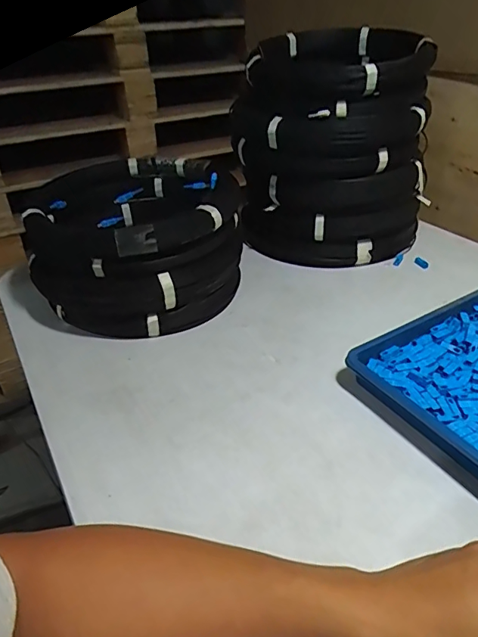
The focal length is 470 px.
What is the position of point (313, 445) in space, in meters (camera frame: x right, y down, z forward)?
(0.075, 0.128, 0.478)

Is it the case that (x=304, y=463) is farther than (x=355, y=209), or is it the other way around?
(x=355, y=209)

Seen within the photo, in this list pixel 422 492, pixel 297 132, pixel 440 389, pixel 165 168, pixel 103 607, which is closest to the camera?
pixel 103 607

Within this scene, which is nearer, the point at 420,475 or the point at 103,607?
the point at 103,607

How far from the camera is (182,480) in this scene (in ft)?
1.439

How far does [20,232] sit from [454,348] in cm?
111.4

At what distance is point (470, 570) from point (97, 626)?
0.735 ft

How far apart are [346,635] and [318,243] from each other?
55.8cm

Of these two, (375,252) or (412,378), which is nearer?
(412,378)

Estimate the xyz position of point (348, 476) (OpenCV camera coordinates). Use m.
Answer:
(0.104, 0.150, 0.448)

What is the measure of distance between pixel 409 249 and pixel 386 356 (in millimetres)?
323

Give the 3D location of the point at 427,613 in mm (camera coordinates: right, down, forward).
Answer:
(107, 167, 269)

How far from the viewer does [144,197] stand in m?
0.774

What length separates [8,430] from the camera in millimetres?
1426

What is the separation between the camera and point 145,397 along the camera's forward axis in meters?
0.538

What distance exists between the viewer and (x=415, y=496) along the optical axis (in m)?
0.423

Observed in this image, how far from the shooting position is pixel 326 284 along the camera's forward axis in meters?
0.718

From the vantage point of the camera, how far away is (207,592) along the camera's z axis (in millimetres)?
297

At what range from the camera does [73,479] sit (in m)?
0.441

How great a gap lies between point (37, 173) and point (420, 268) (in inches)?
38.43

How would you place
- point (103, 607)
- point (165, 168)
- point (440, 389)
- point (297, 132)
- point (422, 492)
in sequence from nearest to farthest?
point (103, 607) < point (422, 492) < point (440, 389) < point (297, 132) < point (165, 168)

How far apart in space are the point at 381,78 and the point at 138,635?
64.8 cm

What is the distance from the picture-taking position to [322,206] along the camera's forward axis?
71.1cm
